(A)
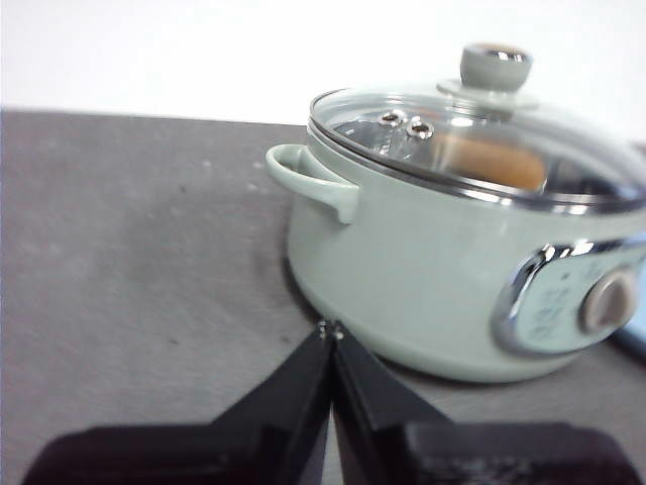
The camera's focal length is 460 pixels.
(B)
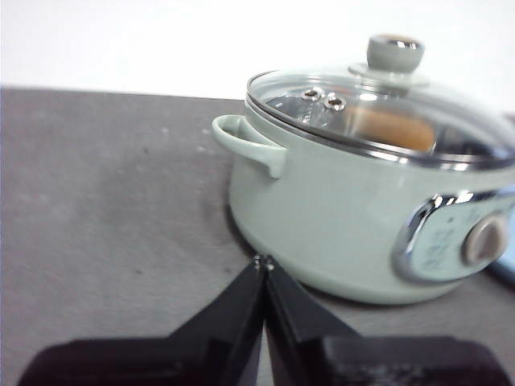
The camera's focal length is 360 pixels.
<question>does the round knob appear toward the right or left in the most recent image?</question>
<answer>right</answer>
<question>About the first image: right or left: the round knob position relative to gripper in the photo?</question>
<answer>right</answer>
